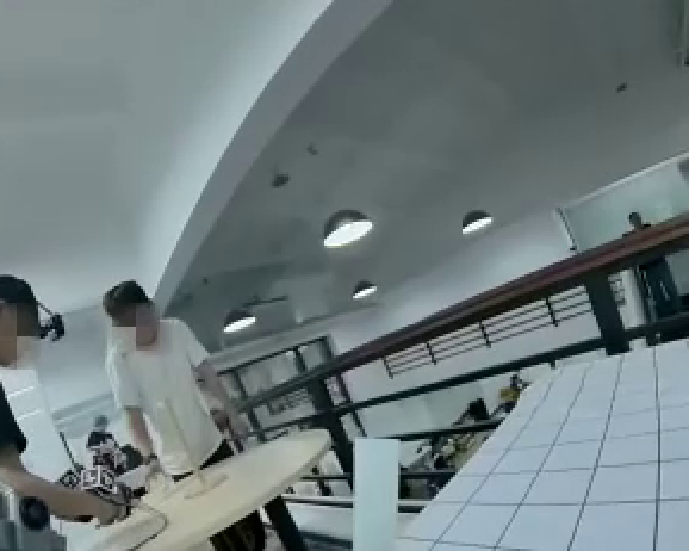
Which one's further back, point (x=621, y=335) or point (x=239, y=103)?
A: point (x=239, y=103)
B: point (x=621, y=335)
A
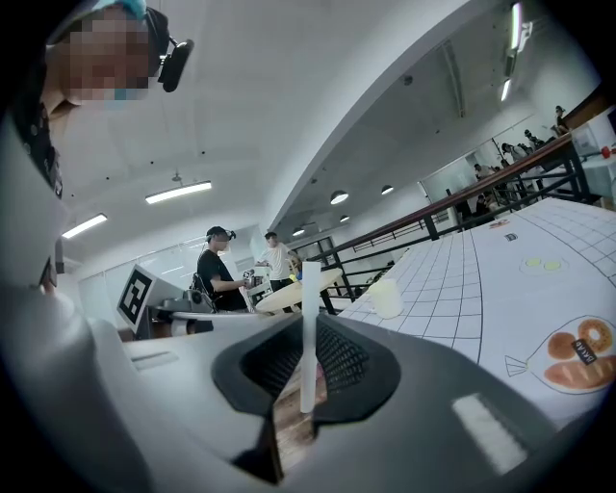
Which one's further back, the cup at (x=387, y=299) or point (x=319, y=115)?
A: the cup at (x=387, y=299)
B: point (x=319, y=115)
B
